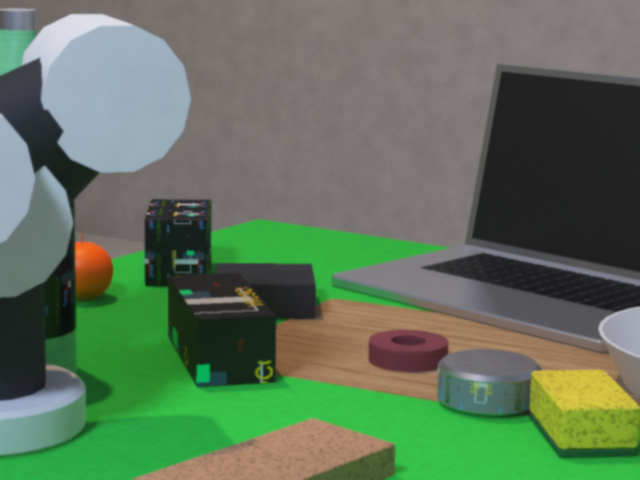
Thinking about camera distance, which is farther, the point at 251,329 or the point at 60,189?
the point at 251,329

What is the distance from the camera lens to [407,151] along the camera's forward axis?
14.478 feet

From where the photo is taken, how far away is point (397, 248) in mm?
1826

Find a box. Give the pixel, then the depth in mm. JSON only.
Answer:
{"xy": [177, 239], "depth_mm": 1608}

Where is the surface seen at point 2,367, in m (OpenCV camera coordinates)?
(-0.235, 0.094, 1.118)

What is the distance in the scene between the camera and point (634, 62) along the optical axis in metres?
4.030

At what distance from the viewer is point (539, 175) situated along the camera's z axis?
173.3 cm

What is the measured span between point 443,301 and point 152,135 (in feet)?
1.681

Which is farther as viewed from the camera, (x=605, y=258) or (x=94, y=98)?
(x=605, y=258)

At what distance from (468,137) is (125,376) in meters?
3.090

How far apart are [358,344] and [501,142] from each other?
45.4 cm

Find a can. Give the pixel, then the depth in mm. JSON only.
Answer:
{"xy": [486, 382], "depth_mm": 1203}

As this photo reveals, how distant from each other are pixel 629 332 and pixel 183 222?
49.7 centimetres

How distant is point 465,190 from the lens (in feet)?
14.246

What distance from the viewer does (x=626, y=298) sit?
1551 millimetres

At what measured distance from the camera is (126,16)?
15.839 ft

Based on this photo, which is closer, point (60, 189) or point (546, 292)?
point (60, 189)

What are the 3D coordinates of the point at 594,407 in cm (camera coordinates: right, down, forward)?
(20.3, 12.4, 112.0)

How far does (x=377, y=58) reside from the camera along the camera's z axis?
4.409 m
